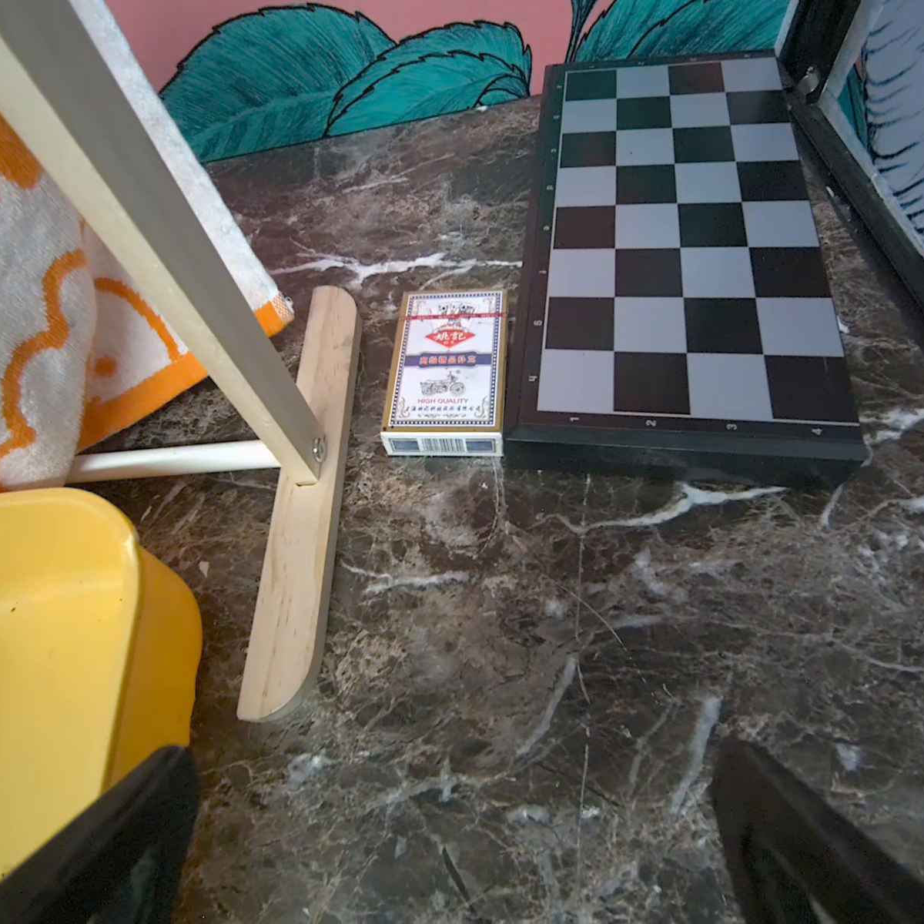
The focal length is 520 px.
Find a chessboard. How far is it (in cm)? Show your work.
Position in the image: (677, 354)
Edges: (525, 266), (824, 269)
Apparent size = √((824 - 525)² + (269 - 266)²) = 299 px
True size ≈ 14.0 cm
Distance from the camera = focal length × true size / apparent size = 520 × 14.0 / 299 = 24.3 cm
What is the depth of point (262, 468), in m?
0.27
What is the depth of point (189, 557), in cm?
25.5
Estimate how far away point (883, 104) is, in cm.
36.1
